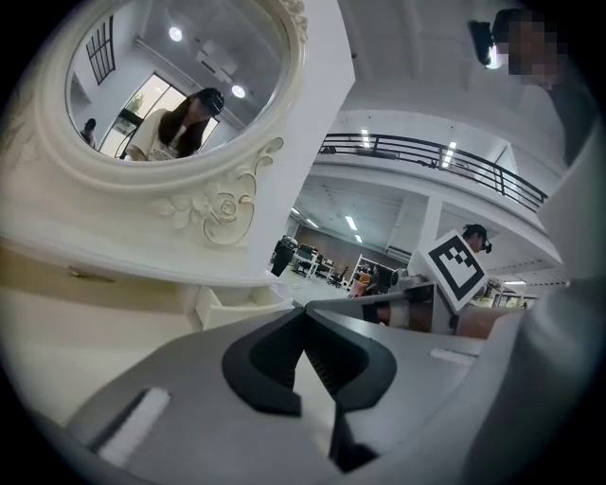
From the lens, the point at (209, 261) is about 27.3 cm away.
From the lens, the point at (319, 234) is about 535.9 cm away.
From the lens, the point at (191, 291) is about 18.5 cm away.
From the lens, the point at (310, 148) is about 49.8 cm away.
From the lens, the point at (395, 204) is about 278.5 cm away.
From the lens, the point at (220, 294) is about 21.8 cm away.
